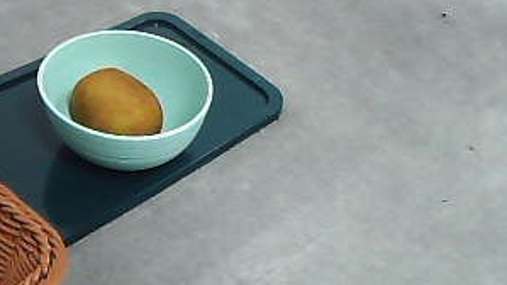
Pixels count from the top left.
[request] Does the orange-brown fruit fit in 100mm of space side to side? Answer yes or no.
[reply] yes
[request] The grey desk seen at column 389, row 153 or the orange-brown fruit, farther from camera? Use a full sentence.
[reply] Given the grey desk and the orange-brown fruit, the farther one from the lens is the grey desk.
[request] checking depth order, the plate or the mint-teal bowl nearer the camera? Use a full sentence.
[reply] Comparing how far the plate and the mint-teal bowl are from the camera, the nearer is the mint-teal bowl.
